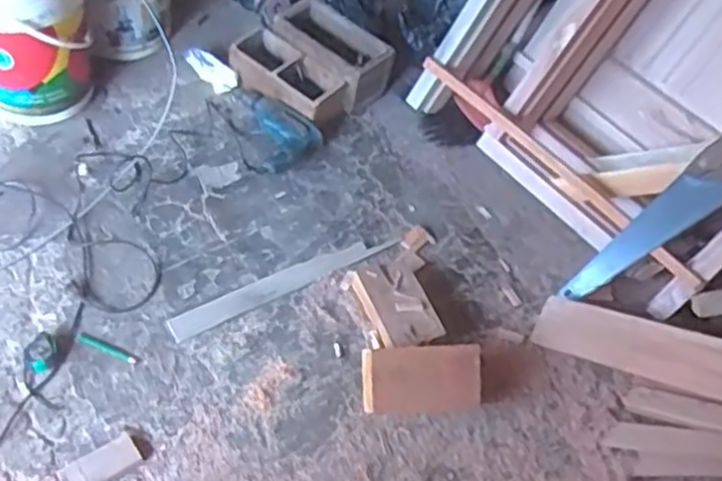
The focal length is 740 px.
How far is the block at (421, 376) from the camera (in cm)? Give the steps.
Edge pixels: (362, 384), (482, 378)
Real span ~ 23.4 cm
Span in pixels = sqrt((482 - 362)**2 + (384 - 378)**2) = 120 px
Depth = focal length * real span / span in pixels = 740 * 23.4 / 120 = 144.3 cm
